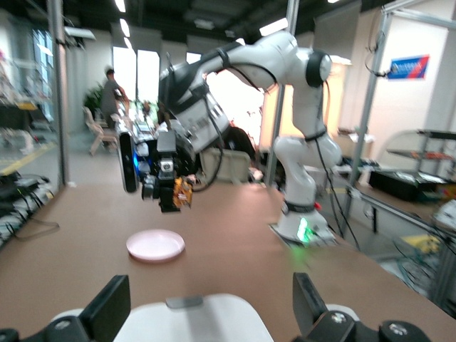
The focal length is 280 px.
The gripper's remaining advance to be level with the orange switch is 36.3 centimetres.
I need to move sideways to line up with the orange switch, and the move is 7.9 centimetres left.
